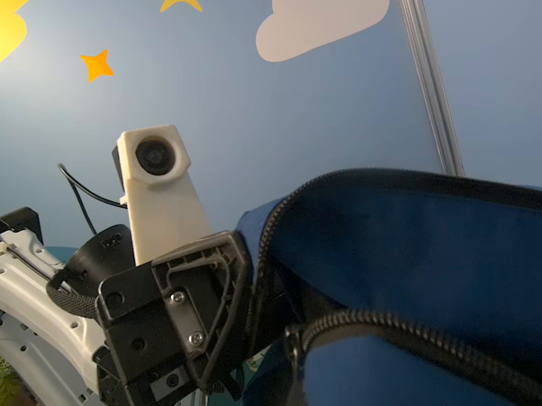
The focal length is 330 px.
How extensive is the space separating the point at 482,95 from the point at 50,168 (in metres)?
0.866

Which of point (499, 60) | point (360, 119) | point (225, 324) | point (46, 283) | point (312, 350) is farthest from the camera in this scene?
point (360, 119)

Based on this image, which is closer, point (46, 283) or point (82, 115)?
point (46, 283)

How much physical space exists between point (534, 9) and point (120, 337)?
659 mm

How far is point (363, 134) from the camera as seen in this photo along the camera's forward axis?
77.7 cm

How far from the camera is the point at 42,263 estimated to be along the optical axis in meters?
0.361

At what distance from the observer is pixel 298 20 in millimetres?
713

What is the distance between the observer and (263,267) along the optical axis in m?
0.116

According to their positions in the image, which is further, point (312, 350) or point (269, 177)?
point (269, 177)

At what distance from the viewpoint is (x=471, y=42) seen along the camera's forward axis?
62.0 centimetres

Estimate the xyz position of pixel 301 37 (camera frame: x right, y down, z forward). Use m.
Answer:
(0.071, -0.333, 0.720)

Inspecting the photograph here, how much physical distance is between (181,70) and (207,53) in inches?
2.48

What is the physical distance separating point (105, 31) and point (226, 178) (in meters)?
0.338

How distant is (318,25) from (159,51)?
1.090 ft

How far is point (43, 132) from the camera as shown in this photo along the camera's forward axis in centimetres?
67.9

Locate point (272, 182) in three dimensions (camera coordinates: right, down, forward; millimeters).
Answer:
(8, -44, 761)

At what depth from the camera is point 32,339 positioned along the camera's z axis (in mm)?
403

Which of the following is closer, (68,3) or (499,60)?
(499,60)

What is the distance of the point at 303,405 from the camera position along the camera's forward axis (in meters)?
0.080

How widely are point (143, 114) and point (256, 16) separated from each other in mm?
299

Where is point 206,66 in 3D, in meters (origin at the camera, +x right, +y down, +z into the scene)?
(-0.127, -0.261, 0.702)

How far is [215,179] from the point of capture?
0.744 m

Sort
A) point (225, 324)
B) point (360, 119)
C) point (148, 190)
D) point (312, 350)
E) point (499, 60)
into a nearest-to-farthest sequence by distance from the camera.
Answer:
1. point (312, 350)
2. point (225, 324)
3. point (148, 190)
4. point (499, 60)
5. point (360, 119)
